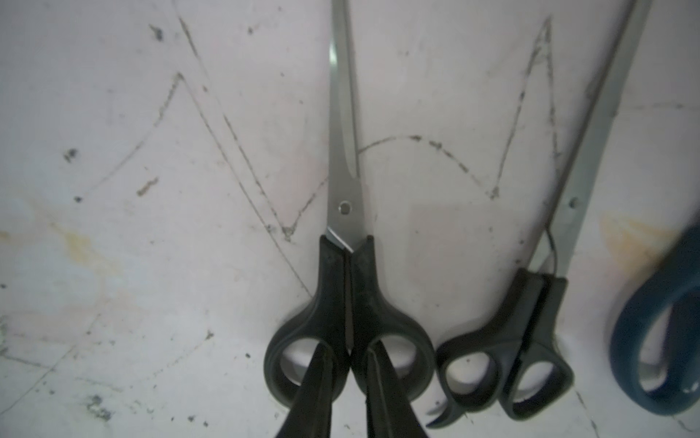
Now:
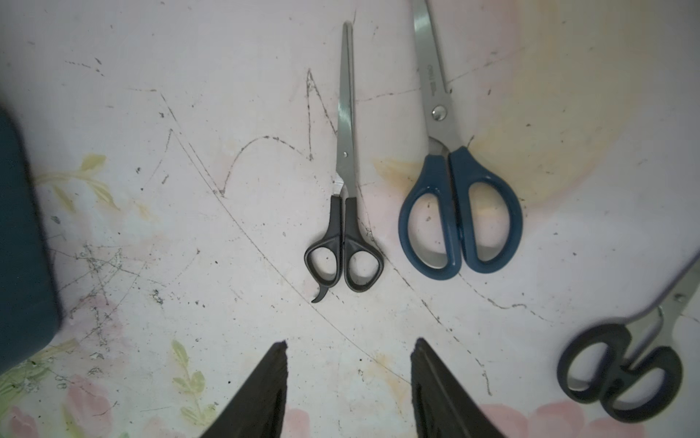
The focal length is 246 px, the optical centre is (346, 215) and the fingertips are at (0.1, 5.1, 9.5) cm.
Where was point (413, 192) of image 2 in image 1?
[662, 282]
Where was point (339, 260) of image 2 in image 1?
[508, 374]
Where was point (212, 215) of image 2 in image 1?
[256, 272]
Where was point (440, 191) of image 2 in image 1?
out of view
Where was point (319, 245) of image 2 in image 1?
[478, 349]
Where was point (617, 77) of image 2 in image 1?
out of view
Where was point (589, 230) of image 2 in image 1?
out of view
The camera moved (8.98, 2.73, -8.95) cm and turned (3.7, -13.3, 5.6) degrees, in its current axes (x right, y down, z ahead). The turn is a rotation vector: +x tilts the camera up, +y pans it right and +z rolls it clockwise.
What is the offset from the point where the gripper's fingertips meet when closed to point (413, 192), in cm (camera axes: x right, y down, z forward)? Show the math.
Same point in image 1: (662, 282)
Lens distortion: small
Corrected for the turn = (662, 282) rotated by (-3.7, 13.3, -5.6) degrees = (906, 286)
Shift in x = 906 - 413 = 493 px
Pixels from centre = 906 - 346 = 560 px
Depth = (focal length * move right - pixels from centre * move ahead) / shift = (246 * 8.98 - 560 * (-8.95)) / 493 = (2209.08 - (-5012)) / 493 = 7221.08 / 493 = 14.6 cm
Right of the camera = (x - centre x) * depth / focal length = (413 - 346) * 14.6 / 246 = 4.0 cm
Down from the camera = (y - centre y) * depth / focal length = (192 - 215) * 14.6 / 246 = -1.4 cm
Offset = (right, down, depth) - fingertips = (4.0, -1.4, 14.6) - (0.1, 5.1, 9.5) = (3.9, -6.5, 5.1) cm
Between the fingers? no
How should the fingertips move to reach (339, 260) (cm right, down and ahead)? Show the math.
Same point in image 1: (508, 374)
Lens distortion: small
Corrected for the turn = (508, 374) rotated by (-3.7, 13.3, -5.6) degrees = (641, 414)
Shift in x = 641 - 339 = 302 px
Pixels from centre = 641 - 346 = 295 px
Depth = (focal length * move right - pixels from centre * move ahead) / shift = (246 * 8.98 - 295 * (-8.95)) / 302 = (2209.08 - (-2640.25)) / 302 = 4849.33 / 302 = 16.1 cm
Right of the camera: about -0.4 cm
Down from the camera: about 2.8 cm
Offset = (right, down, depth) - fingertips = (-0.4, 2.8, 16.1) - (0.1, 5.1, 9.5) = (-0.5, -2.3, 6.6) cm
Between the fingers? no
